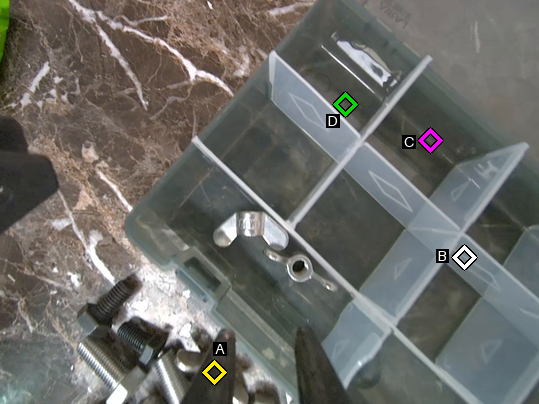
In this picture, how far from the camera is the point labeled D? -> 20.4cm
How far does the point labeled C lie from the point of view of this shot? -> 20.2cm
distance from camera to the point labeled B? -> 16.5cm
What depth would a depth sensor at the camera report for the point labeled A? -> 7.1cm
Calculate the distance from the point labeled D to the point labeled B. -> 13.1cm
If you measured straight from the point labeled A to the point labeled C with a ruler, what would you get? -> 21.4cm
